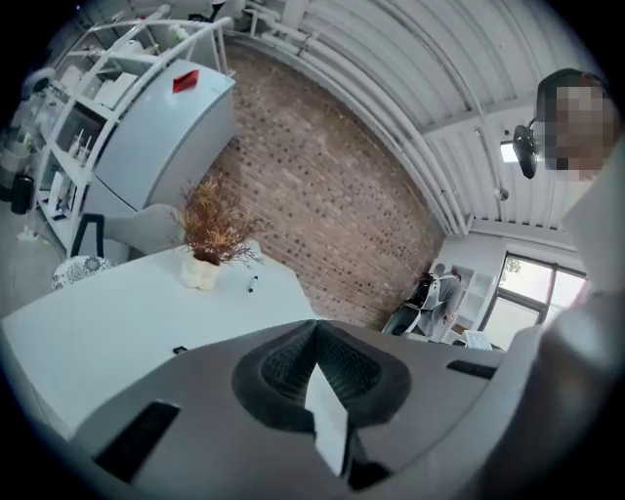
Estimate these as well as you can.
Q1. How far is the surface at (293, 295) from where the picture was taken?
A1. 72.2 centimeters.

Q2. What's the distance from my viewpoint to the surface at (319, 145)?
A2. 130.2 centimeters.

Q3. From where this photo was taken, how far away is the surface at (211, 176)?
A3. 103.9 centimeters.

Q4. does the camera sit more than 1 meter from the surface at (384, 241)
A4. Yes.

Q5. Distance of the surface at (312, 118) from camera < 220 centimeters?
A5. Yes.

